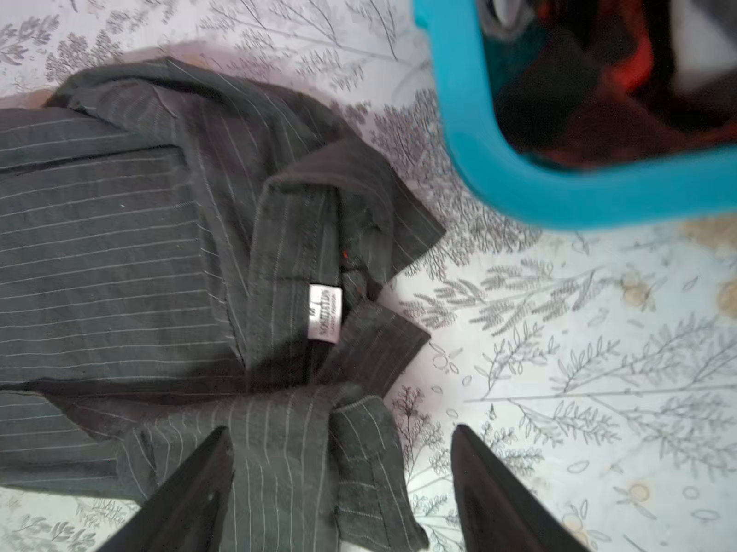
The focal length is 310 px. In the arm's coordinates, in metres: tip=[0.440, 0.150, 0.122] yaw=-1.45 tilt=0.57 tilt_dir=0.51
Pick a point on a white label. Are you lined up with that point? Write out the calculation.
White label: at (324, 312)
Where the gripper would land: (373, 371)
Gap right in the picture ≈ -0.030 m
Gap up in the picture ≈ 0.031 m
Picture right, in the arm's axes = (cos(yaw), sin(yaw)) = (cos(-1.45), sin(-1.45)) = (0.121, -0.993)
Picture up, in the arm's axes = (-sin(yaw), cos(yaw)) = (0.993, 0.121)
Move = gap right × picture right + gap up × picture up = -0.030 × (0.121, -0.993) + 0.031 × (0.993, 0.121) = (0.027, 0.034) m
Target = tip + move = (0.440, 0.150) + (0.027, 0.034) = (0.467, 0.184) m
Distance to move = √(0.027² + 0.034²) = 0.043 m
Lined up (within 0.02 m)? 0.043 ≥ 0.02, so no
